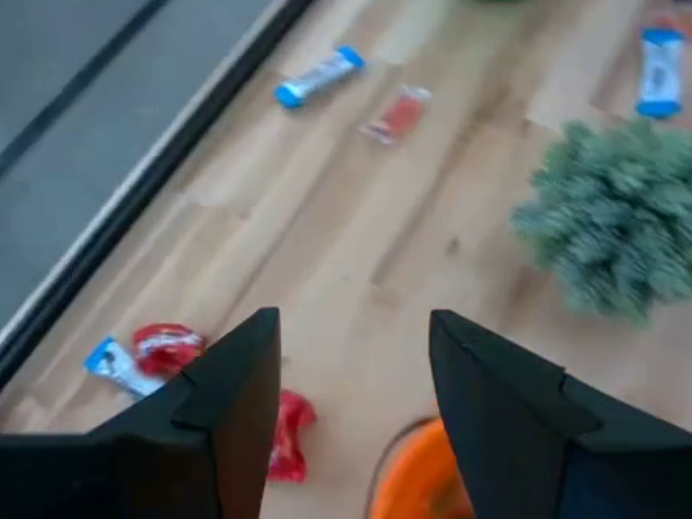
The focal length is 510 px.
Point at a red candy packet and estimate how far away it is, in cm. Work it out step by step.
Location: (286, 463)
Endpoints: (286, 480), (299, 395)
Size in the image = √((299 − 286)² + (480 − 395)²) = 86 px
Actual size ≈ 6.3 cm
Distance = focal length × actual size / size in the image = 510 × 6.3 / 86 = 37.4 cm
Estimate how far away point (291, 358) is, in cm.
43.7
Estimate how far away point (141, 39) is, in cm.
175.2
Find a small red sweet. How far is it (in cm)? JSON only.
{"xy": [169, 346], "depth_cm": 42.2}
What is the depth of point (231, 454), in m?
0.065
